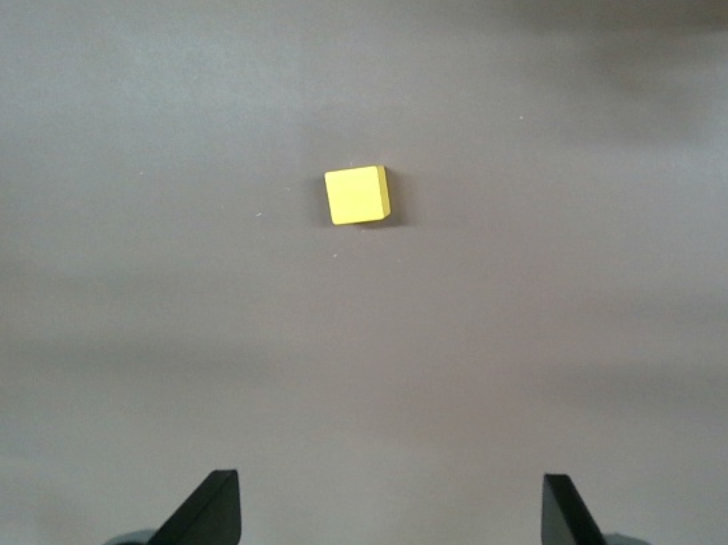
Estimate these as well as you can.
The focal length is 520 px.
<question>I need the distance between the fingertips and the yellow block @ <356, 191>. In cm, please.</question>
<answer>35.9 cm</answer>
